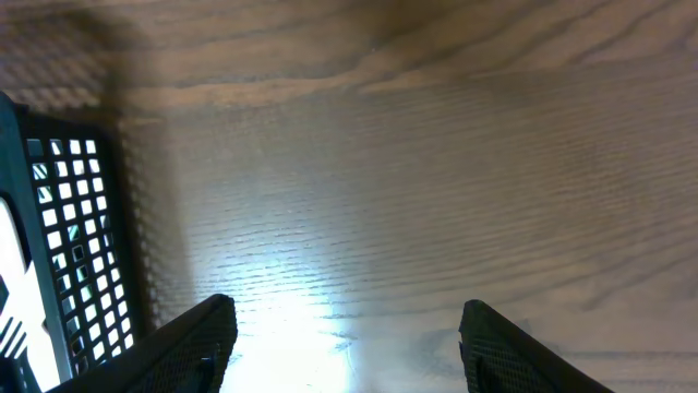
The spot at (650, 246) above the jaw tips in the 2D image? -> Yes
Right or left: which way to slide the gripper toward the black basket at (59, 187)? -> Left
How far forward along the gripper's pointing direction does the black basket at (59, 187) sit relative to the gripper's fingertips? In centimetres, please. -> Around 10.4cm
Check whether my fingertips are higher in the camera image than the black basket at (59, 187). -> No
